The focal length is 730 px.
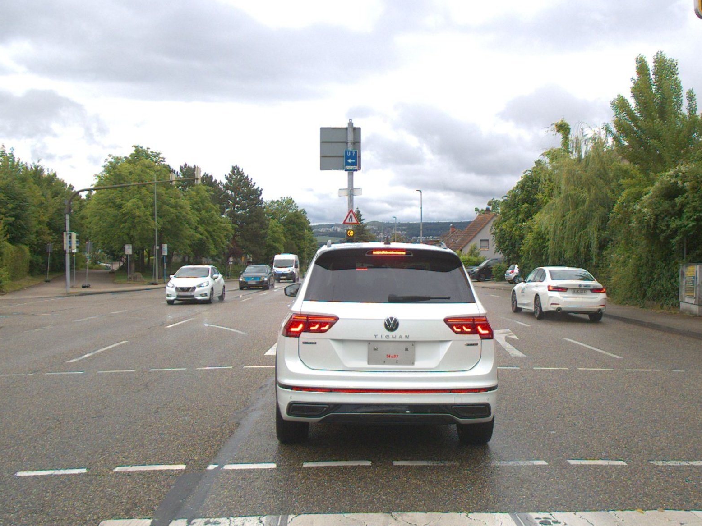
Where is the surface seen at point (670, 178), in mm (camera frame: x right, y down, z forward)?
(8891, -2244, 19925)

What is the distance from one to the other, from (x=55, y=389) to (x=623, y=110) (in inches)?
792

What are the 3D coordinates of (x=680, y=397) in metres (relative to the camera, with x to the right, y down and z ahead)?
(3.86, 1.50, 8.40)

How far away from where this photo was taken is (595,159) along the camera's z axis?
3243 cm

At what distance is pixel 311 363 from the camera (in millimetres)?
5454

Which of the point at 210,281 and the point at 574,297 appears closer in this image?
the point at 574,297

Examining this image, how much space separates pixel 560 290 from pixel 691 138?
8.33 metres

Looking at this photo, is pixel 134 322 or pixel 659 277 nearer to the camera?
pixel 134 322

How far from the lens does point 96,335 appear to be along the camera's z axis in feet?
53.2

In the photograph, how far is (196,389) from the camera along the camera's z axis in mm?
8885

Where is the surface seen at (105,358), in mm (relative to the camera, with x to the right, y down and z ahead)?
(-4045, 1493, 12195)

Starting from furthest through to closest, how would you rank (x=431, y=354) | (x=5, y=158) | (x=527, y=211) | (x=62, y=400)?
(x=5, y=158)
(x=527, y=211)
(x=62, y=400)
(x=431, y=354)

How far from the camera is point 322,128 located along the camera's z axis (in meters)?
35.7

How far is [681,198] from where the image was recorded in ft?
63.8

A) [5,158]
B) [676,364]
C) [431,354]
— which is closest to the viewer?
[431,354]

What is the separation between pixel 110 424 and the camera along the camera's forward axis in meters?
7.10

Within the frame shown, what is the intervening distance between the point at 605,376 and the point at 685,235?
11.9 meters

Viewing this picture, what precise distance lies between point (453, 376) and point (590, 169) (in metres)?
29.3

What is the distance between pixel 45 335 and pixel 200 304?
11037 millimetres

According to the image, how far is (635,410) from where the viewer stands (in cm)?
761

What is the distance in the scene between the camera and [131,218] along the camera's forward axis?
5889 centimetres

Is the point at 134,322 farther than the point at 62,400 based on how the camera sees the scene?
Yes

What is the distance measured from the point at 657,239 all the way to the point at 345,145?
17.4 m
